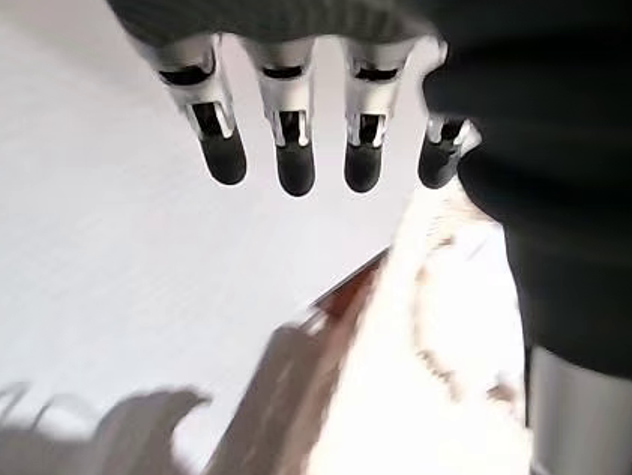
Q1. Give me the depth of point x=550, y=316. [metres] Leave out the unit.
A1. 0.065

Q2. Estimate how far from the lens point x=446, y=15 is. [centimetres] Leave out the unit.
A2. 5.8

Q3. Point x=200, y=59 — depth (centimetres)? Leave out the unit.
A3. 11.5

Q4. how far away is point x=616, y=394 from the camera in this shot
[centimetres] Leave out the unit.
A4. 6.3

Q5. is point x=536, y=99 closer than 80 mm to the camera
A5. Yes.

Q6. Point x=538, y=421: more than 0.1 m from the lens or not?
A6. No.

